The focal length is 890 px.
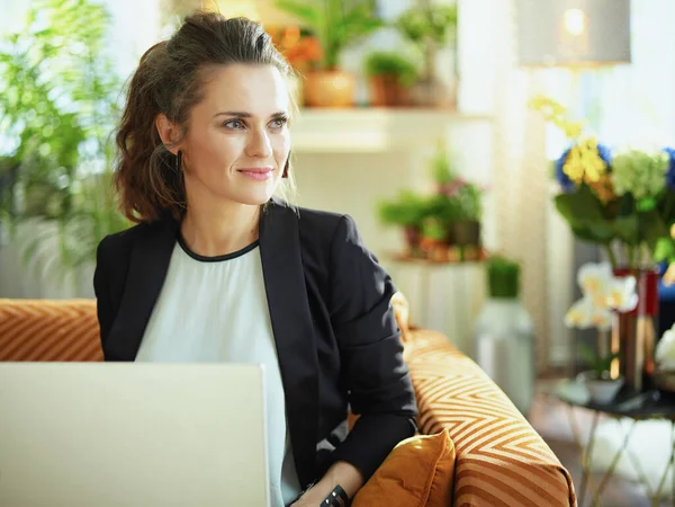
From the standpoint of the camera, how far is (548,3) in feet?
8.42

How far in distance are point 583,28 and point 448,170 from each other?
1.53 meters

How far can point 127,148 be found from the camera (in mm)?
1615

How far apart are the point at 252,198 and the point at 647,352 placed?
4.36 ft

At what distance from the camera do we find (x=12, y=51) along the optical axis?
307 cm

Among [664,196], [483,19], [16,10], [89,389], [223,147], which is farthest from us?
[483,19]

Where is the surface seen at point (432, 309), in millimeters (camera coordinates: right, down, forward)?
(431, 253, 4031)

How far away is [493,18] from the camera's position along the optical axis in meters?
4.38

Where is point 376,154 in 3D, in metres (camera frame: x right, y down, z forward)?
(0.21, -0.52, 4.71)

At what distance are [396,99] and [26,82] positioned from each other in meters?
1.93

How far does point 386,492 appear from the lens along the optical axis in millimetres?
1286

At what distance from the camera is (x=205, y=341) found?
144 centimetres

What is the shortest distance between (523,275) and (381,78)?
1196 millimetres

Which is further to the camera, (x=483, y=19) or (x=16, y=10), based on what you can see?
(x=483, y=19)

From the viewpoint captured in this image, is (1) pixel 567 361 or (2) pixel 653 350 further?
(1) pixel 567 361

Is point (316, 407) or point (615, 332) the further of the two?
point (615, 332)

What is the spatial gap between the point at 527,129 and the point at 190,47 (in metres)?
3.18

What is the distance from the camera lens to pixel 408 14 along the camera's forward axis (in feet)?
14.2

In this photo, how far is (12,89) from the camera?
298 cm

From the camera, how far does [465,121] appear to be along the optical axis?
4371 millimetres

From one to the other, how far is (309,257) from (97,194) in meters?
1.96

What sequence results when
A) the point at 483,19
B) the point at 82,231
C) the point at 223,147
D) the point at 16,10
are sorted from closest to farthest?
the point at 223,147 < the point at 82,231 < the point at 16,10 < the point at 483,19

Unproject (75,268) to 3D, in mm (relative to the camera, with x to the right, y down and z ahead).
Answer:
(-967, 56, 3285)
